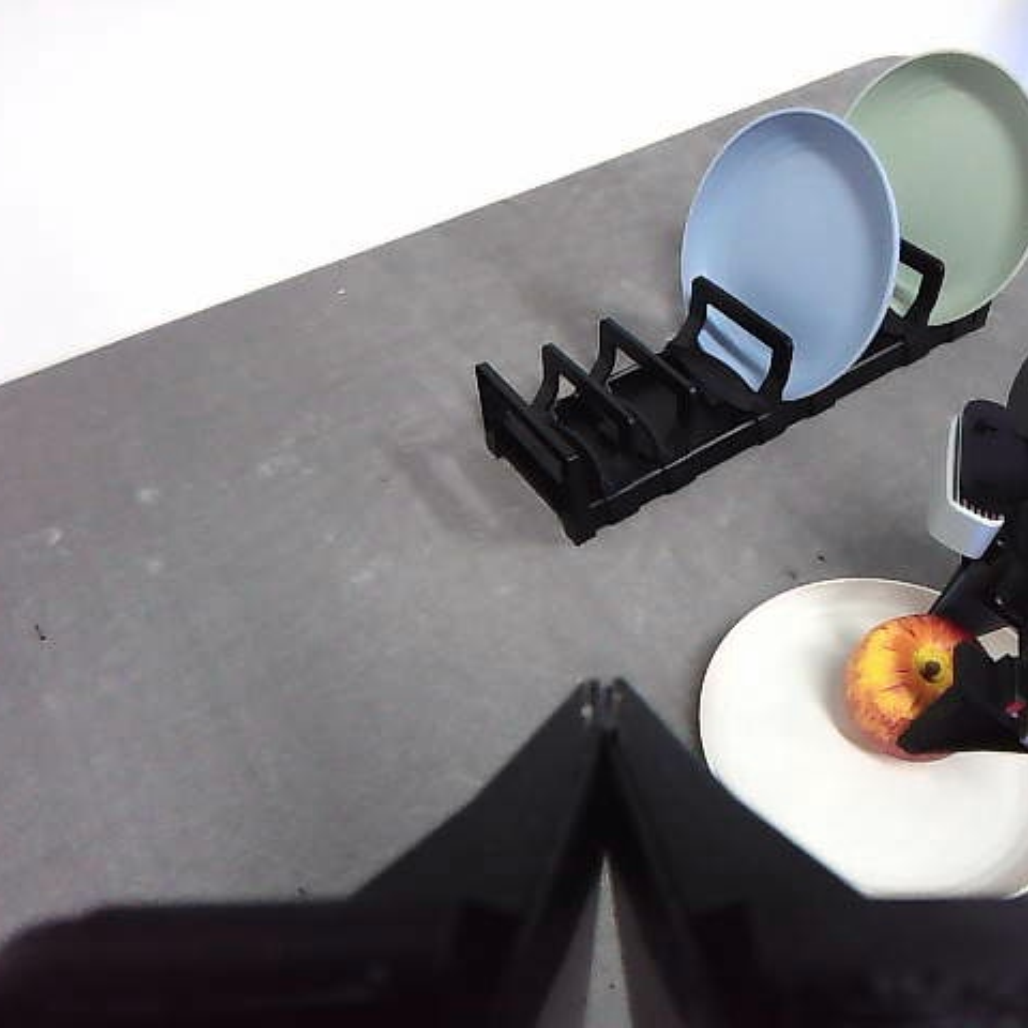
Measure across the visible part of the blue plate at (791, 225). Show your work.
Real size ≈ 13.8 cm
Edge pixels: (741, 301), (878, 164)
Apparent size = √((878 - 741)² + (301 - 164)²) = 194 px
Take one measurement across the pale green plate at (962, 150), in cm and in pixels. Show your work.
Real size ≈ 18.3 cm
Edge pixels: (918, 57), (1012, 280)
Apparent size = √((1012 - 918)² + (280 - 57)²) = 242 px
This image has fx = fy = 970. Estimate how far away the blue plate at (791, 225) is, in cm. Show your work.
Depth = focal length × real size / apparent size = 970 × 13.8 / 194 = 69.0 cm
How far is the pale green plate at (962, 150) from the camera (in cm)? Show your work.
Depth = focal length × real size / apparent size = 970 × 18.3 / 242 = 73.4 cm
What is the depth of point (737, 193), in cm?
71.1
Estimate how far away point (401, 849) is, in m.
0.506
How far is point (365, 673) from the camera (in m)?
0.580
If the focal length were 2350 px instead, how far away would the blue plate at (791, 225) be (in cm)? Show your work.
Depth = focal length × real size / apparent size = 2350 × 13.8 / 194 = 167.2 cm
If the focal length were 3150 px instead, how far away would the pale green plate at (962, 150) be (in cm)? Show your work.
Depth = focal length × real size / apparent size = 3150 × 18.3 / 242 = 238.2 cm
